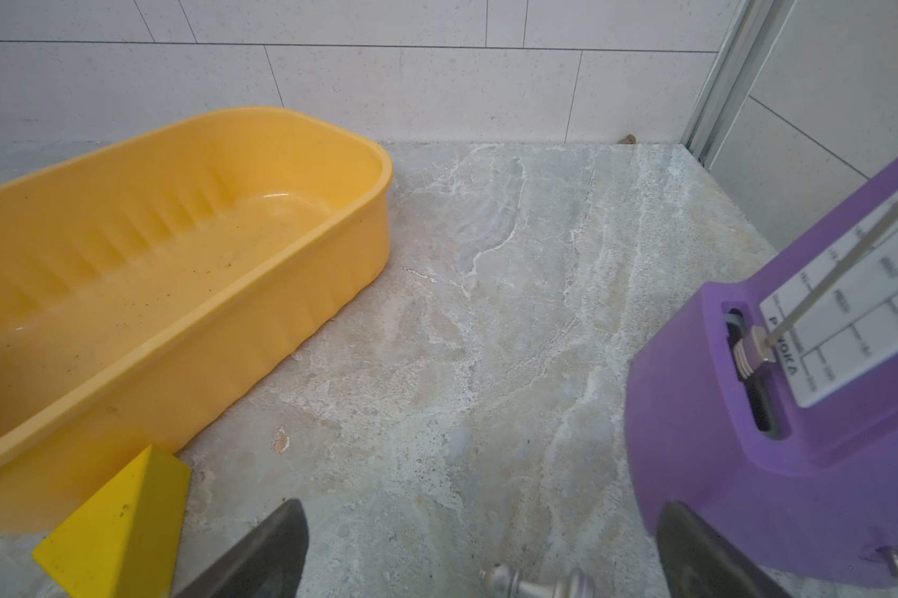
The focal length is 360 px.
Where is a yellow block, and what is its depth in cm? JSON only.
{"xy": [108, 553], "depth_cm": 12.6}
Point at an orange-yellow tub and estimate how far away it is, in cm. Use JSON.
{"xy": [178, 251], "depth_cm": 25.6}
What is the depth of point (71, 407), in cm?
12.1
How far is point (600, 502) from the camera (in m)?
0.163
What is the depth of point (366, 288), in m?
0.243
